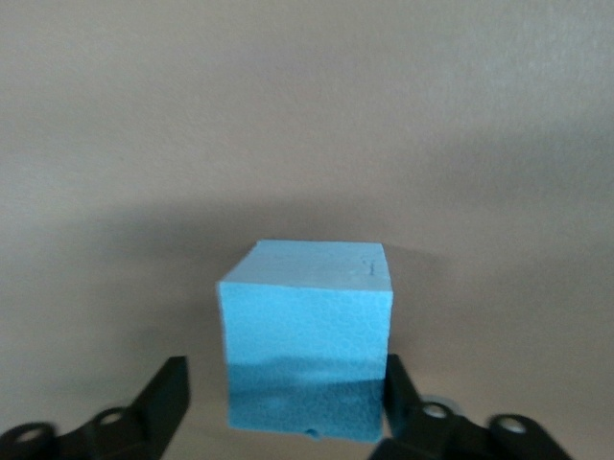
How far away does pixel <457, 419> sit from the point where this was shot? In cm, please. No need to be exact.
Around 10 cm.
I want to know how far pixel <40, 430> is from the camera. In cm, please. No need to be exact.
Estimated at 10 cm.
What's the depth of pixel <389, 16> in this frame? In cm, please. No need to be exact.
Around 16 cm.
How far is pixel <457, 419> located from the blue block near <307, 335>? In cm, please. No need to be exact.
Best guess: 5 cm.
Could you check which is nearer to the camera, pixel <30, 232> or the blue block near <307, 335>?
The blue block near <307, 335> is nearer.
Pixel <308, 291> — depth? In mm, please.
The camera is 126 mm from pixel <308, 291>.
